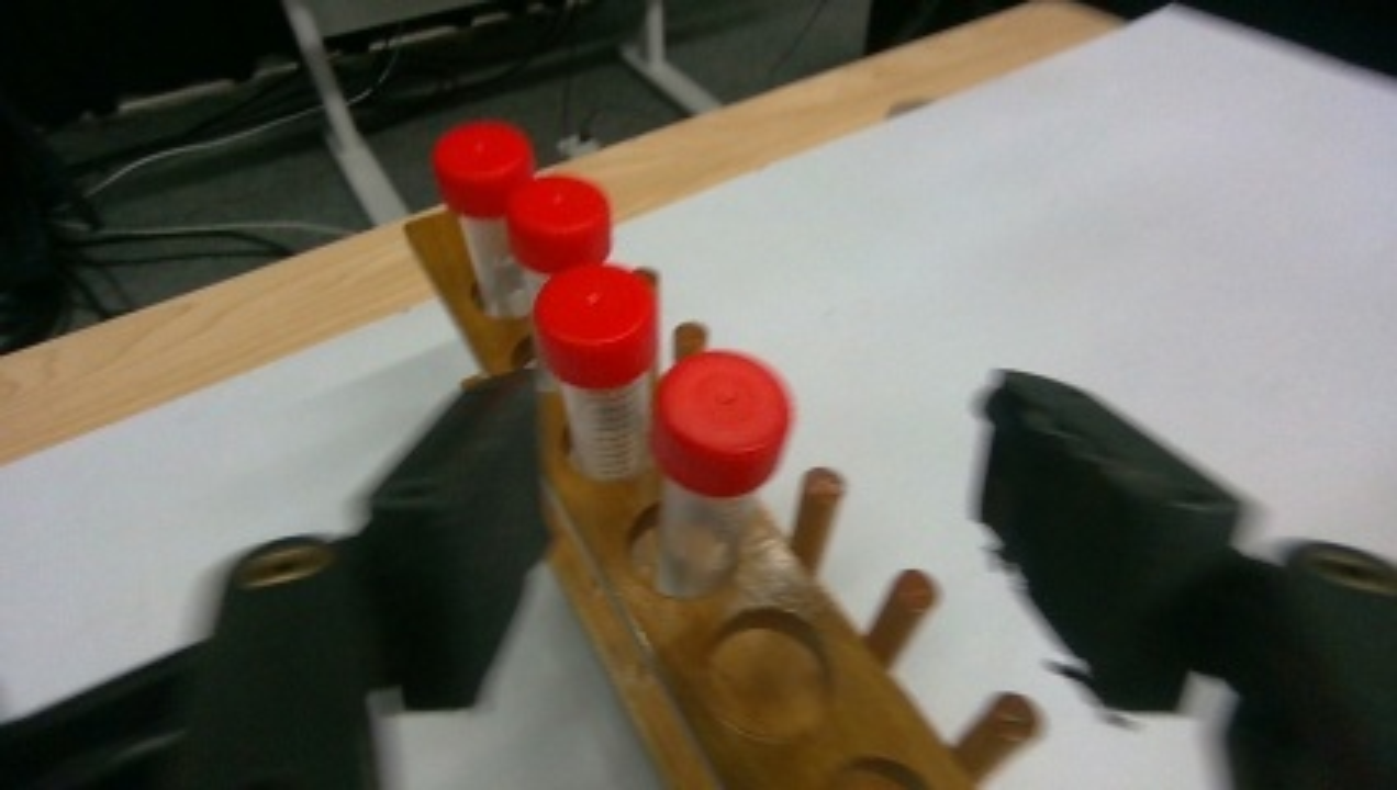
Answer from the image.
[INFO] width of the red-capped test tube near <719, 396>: 1.6 cm
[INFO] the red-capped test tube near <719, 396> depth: 10.4 cm
